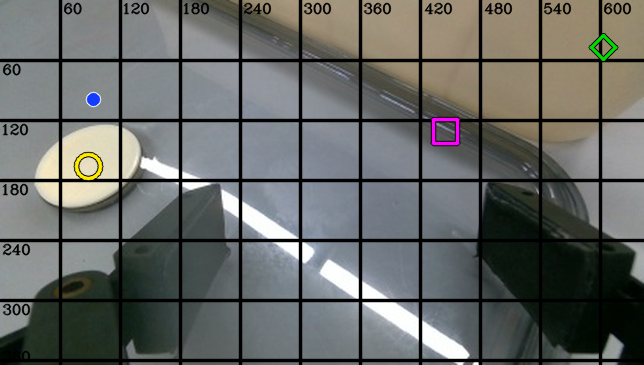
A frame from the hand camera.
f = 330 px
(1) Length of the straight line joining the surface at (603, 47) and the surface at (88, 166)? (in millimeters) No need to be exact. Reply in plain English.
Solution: The 3D distance between the surface at (603, 47) and the surface at (88, 166) comes to 166 millimetres.
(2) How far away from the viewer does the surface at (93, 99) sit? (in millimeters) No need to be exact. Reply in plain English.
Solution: The estimated depth of the surface at (93, 99) from the camera is 140 millimetres.
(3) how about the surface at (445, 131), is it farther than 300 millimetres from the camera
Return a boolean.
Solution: false
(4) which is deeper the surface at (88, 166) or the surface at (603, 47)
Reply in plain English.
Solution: Between the surface at (603, 47) and the surface at (88, 166), the one that lies farther from the camera is the surface at (88, 166).
